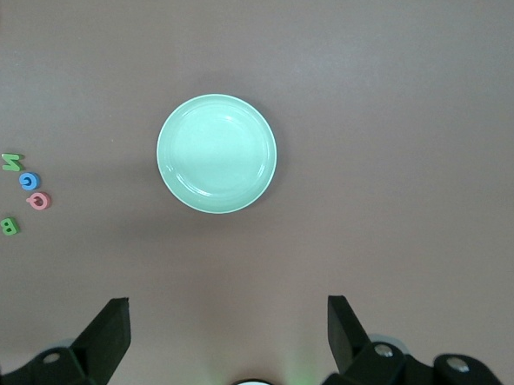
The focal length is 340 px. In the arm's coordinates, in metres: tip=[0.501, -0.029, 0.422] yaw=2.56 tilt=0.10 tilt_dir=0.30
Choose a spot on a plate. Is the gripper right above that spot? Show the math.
Plate: at (216, 143)
Going straight down, the gripper lands at: (257, 168)
Offset right in the image ≈ -0.069 m
Offset up in the image ≈ 0.042 m
Image right, in the arm's axes = (cos(yaw), sin(yaw)) = (cos(2.56), sin(2.56)) = (-0.836, 0.549)
Image up, in the arm's axes = (-sin(yaw), cos(yaw)) = (-0.549, -0.836)
Move = offset right · image right + offset up · image up = -0.069 · (-0.836, 0.549) + 0.042 · (-0.549, -0.836) = (0.035, -0.073) m
Target = tip + move = (0.501, -0.029) + (0.035, -0.073) = (0.536, -0.102) m
Length of the move = √(0.035² + (-0.073)²) = 0.081 m
Lined up (within 0.02 m)? 0.081 ≥ 0.02, so no
